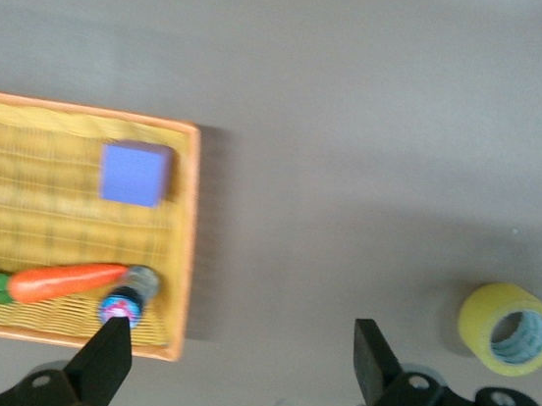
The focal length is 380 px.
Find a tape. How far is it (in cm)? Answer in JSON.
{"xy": [516, 354], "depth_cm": 50.4}
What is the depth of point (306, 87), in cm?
46.0
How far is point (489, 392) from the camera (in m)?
0.099
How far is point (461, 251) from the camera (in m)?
0.508
